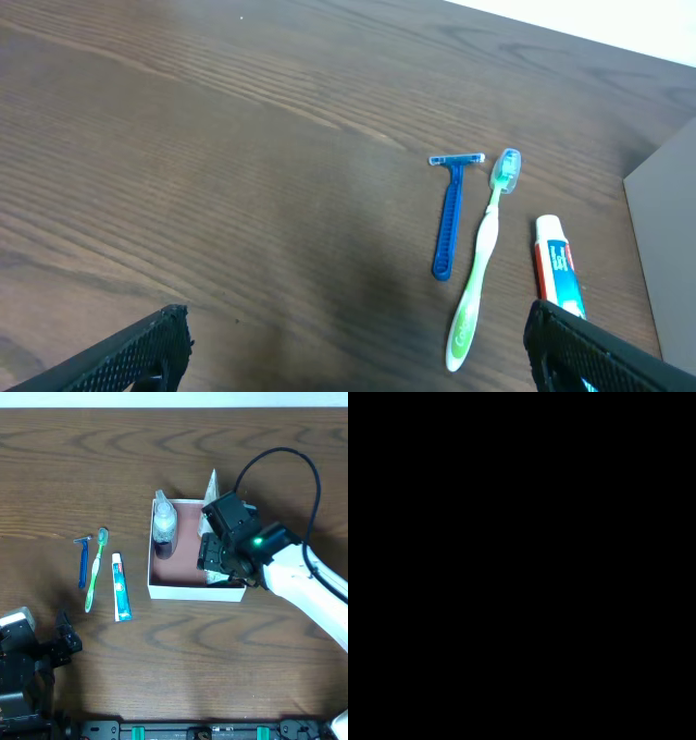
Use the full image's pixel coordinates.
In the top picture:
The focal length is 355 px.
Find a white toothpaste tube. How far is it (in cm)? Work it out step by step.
Position in the image: (557, 272)
Opposite edges: (536, 272), (573, 265)
Size in pixels = sqrt((573 - 536)**2 + (272 - 265)**2) = 38 px
True size ~ 2.4 cm
Distance = focal length * true size / size in pixels = 355 * 2.4 / 38 = 22.4 cm
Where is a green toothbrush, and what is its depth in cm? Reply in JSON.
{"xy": [480, 266], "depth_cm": 24.1}
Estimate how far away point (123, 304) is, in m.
0.199
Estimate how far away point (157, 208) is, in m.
0.240
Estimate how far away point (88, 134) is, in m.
0.273
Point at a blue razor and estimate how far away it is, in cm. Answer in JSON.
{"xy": [448, 218], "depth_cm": 26.2}
